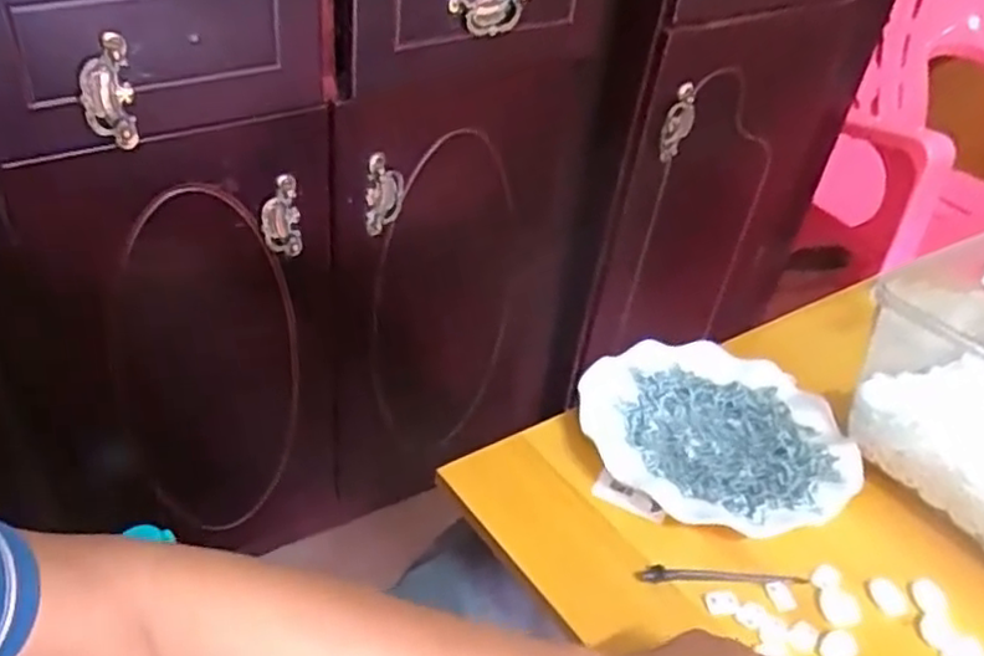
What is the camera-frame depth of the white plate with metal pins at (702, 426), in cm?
58.7
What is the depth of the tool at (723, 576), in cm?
50.2
